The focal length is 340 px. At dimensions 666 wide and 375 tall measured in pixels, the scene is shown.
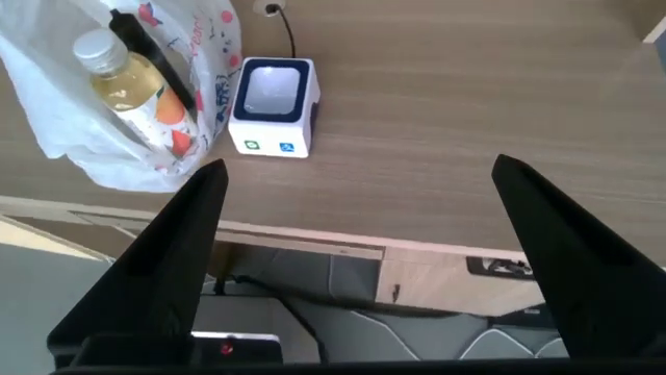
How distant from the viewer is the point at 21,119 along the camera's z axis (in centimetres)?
51.1

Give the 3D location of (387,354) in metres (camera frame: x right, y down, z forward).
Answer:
(0.162, 0.478, 0.965)

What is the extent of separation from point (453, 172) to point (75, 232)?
92.0 cm

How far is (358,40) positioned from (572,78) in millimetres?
309

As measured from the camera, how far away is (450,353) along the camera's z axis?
0.957 m

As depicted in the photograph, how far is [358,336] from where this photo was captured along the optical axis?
98.3cm

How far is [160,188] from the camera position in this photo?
424mm

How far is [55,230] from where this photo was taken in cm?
80.6

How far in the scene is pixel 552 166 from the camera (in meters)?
0.408

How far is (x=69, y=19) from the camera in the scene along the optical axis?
1.528 feet

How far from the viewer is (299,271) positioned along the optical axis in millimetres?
1081

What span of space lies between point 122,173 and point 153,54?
0.483ft

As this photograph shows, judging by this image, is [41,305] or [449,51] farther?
[41,305]

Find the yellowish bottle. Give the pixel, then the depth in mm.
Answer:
(130, 89), 330 mm

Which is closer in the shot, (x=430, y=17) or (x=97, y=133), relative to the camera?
(x=97, y=133)

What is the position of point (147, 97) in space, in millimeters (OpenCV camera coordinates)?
(-184, -90, 340)

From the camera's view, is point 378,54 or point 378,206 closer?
point 378,206

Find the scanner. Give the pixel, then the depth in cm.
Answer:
(273, 106), 40.6 cm

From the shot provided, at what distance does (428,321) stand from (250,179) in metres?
0.793
